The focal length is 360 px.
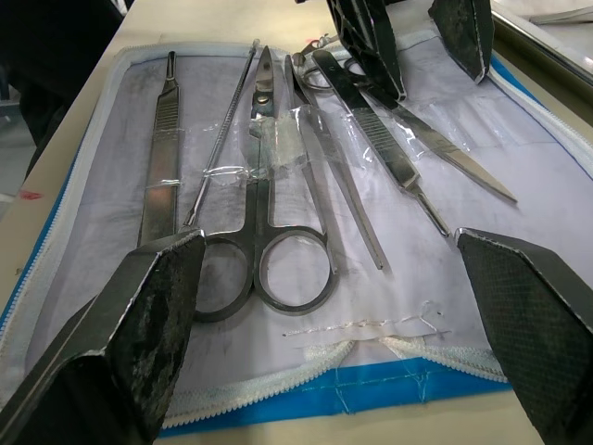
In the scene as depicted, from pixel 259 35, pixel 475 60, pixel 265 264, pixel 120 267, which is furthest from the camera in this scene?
pixel 259 35

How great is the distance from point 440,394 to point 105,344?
68mm

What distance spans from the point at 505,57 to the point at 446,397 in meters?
0.157

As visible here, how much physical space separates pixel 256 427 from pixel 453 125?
0.117 metres

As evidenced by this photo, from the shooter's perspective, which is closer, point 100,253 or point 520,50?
point 100,253

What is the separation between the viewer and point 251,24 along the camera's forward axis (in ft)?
0.709

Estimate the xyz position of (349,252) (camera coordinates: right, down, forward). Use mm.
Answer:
(15, 9, 102)

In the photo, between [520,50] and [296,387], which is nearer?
[296,387]

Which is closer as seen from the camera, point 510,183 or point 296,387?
point 296,387

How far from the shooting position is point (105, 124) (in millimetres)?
137

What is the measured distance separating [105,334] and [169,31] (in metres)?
0.200

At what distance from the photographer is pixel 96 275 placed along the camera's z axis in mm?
98

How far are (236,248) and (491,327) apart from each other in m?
0.068

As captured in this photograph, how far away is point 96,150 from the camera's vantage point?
129mm

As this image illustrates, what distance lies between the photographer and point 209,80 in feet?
0.531

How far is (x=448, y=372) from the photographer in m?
0.080

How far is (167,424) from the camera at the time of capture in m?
0.075

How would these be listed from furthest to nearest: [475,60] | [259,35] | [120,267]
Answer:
[259,35] → [475,60] → [120,267]

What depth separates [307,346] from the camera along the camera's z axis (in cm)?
8.7

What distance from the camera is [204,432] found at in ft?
0.246

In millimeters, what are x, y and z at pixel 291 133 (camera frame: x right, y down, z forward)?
(-2, -31, 132)

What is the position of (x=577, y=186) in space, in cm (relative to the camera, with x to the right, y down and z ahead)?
(8.4, -1.0, 10.7)

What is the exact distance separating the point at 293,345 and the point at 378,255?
34mm
